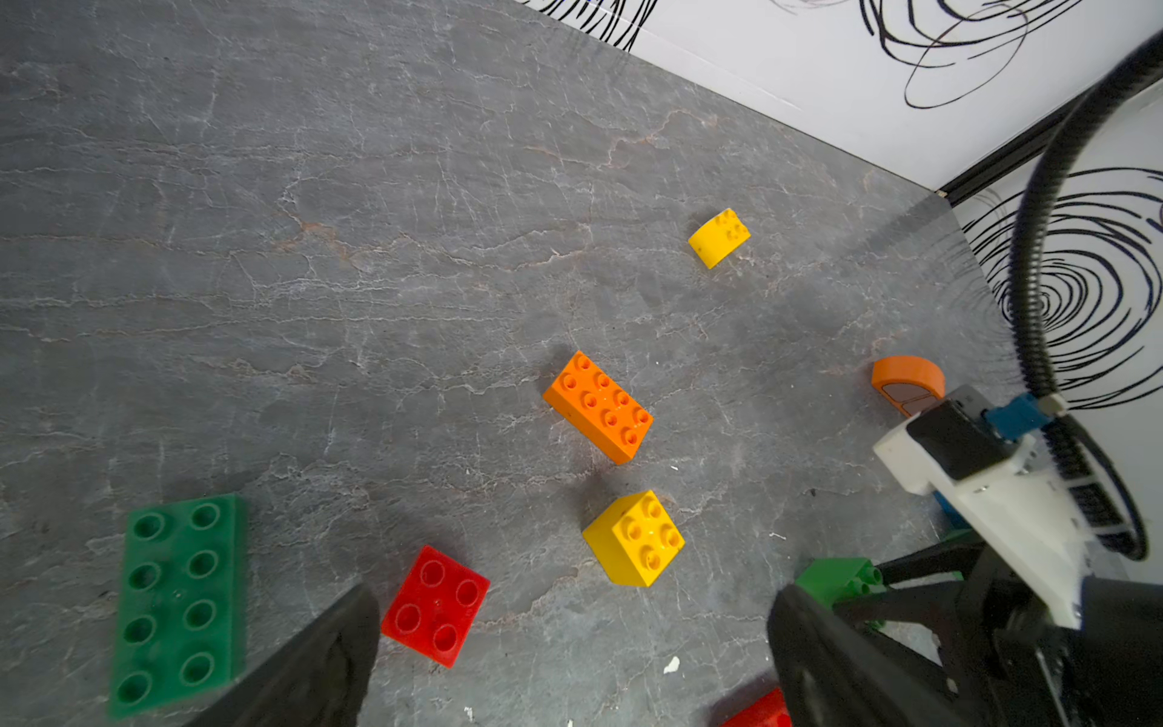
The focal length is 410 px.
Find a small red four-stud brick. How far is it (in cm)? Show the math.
Position in the image: (437, 604)
Edge pixels: (400, 587), (471, 624)
Size in pixels = sqrt((471 - 400)^2 + (624 - 587)^2) = 80 px
Physical size: about 3.1 cm
Depth = focal length * physical size / size in pixels = 410 * 3.1 / 80 = 15.9 cm
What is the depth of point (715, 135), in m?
0.441
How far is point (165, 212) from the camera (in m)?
0.205
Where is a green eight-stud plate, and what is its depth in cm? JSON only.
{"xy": [180, 598], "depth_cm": 14.5}
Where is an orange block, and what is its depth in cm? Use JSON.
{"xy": [598, 407], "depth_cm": 24.2}
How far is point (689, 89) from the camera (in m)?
0.453
